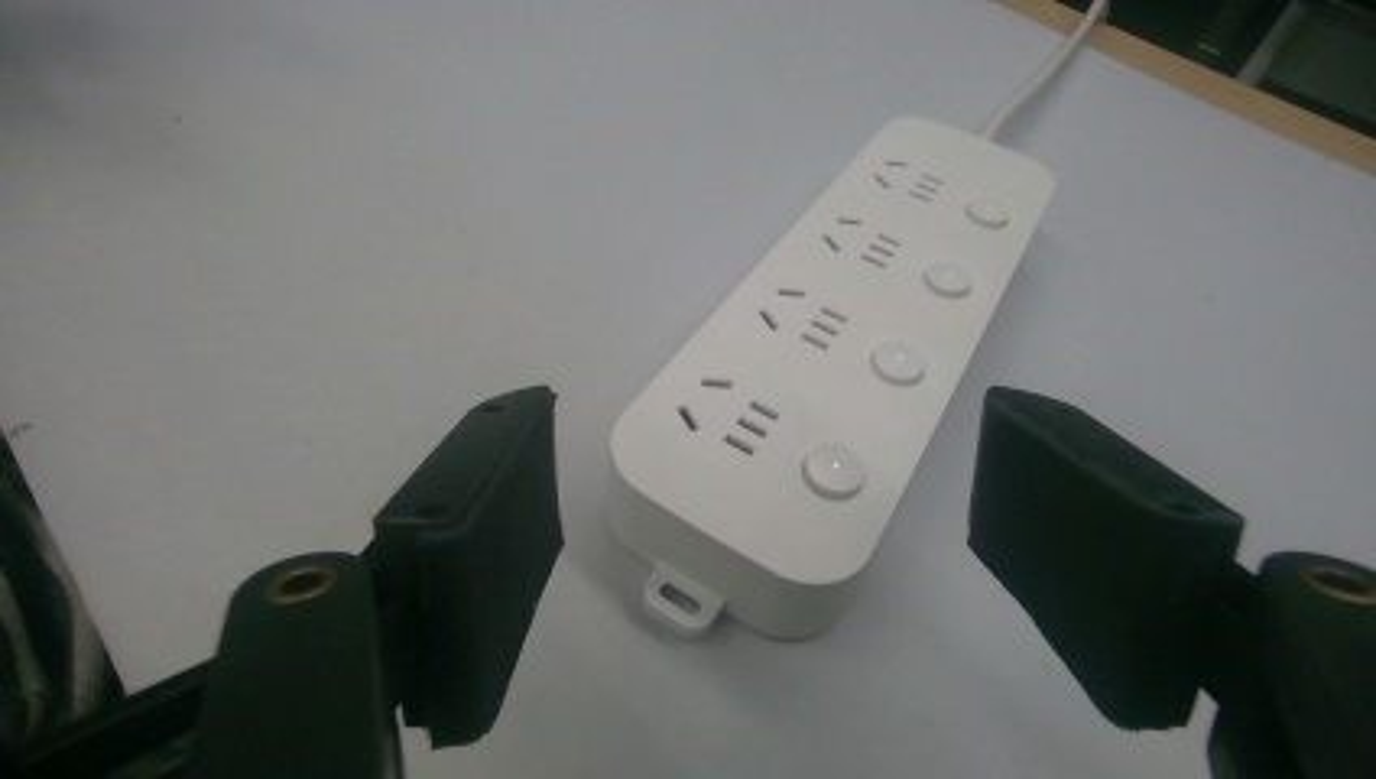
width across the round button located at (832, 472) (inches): 0.5
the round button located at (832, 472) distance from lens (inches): 6.5
